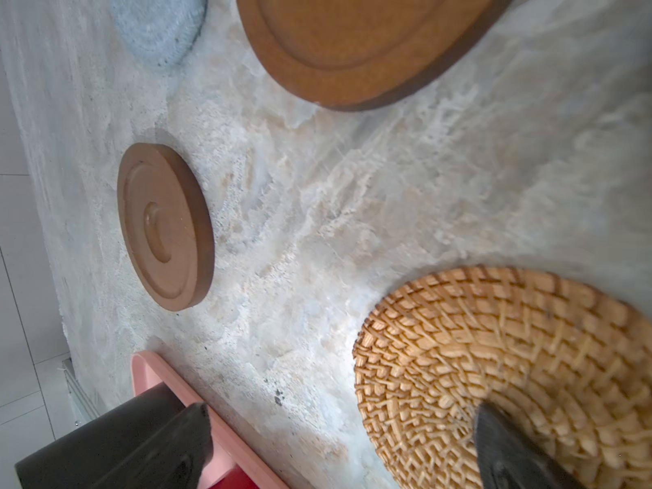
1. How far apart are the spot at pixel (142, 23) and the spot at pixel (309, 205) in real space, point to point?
145 millimeters.
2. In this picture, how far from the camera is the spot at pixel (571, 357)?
72 millimeters.
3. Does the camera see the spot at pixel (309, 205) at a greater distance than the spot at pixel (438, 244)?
Yes.
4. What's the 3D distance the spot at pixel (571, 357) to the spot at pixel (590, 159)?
49 millimeters.
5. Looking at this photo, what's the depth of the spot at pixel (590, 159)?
70 millimeters.
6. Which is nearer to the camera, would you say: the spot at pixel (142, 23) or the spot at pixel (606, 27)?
The spot at pixel (606, 27).
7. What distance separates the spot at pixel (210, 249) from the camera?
173 millimeters.
